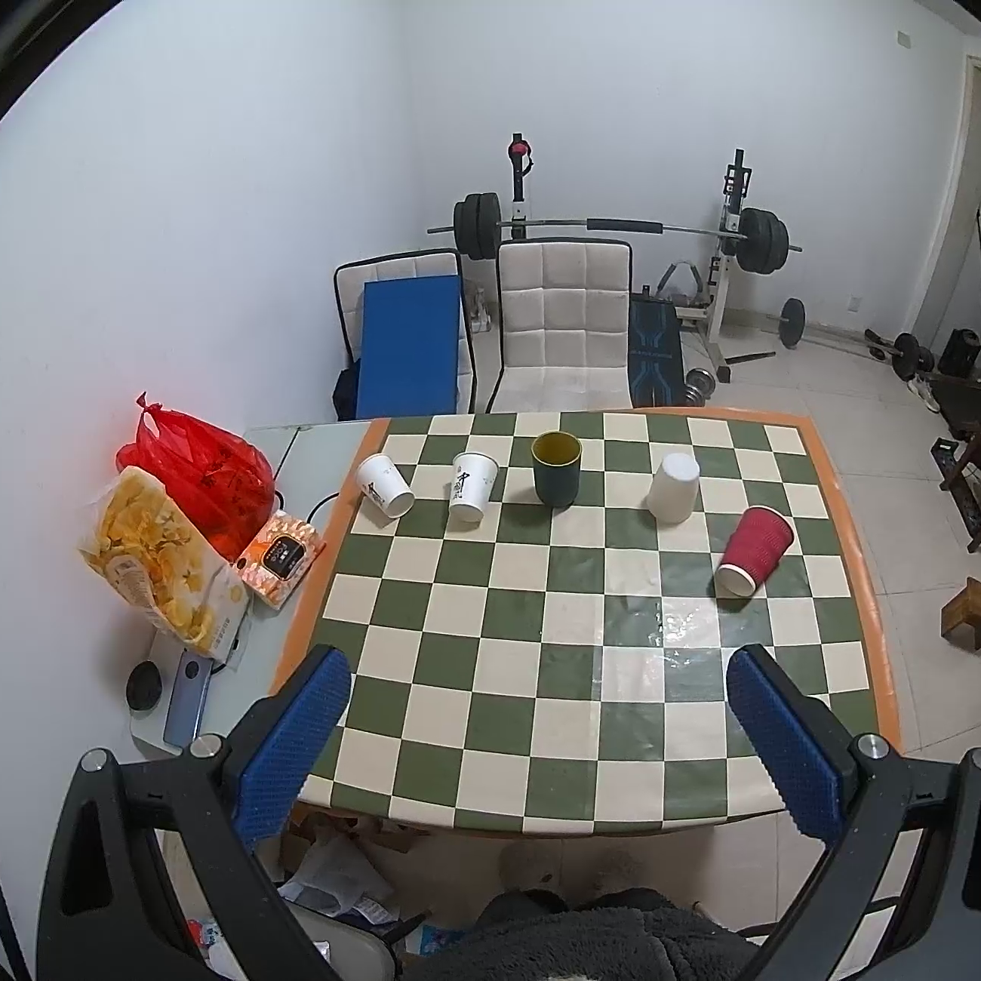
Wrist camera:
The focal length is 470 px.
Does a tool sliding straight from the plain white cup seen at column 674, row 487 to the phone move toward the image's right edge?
no
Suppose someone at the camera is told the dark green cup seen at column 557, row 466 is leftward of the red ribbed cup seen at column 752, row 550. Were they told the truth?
yes
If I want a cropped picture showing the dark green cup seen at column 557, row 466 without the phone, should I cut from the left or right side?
left
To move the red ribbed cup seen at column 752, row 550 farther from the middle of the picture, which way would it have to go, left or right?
right
